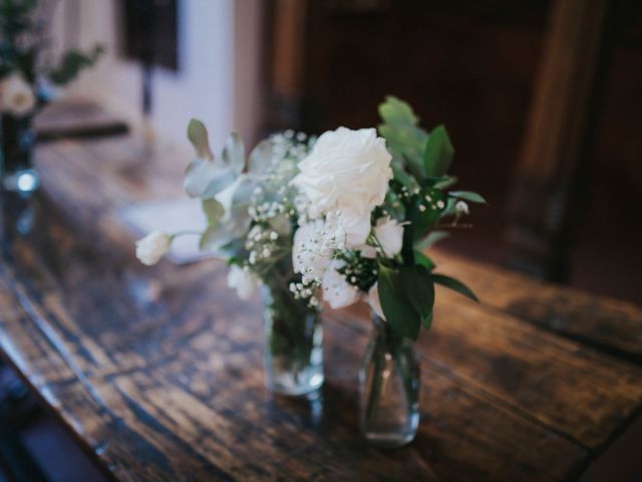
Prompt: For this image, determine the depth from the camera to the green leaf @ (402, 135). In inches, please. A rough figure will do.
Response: About 35 inches.

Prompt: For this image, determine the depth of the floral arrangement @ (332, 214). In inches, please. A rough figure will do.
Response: About 30 inches.

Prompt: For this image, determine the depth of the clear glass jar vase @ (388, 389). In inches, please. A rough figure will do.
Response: About 34 inches.

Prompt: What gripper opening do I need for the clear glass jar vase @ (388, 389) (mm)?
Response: I'd put it at 52 millimeters.

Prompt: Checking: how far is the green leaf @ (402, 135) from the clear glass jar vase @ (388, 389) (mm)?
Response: The distance is about 227 millimeters.

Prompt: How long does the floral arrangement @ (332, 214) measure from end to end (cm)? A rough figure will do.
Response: About 27 centimeters.

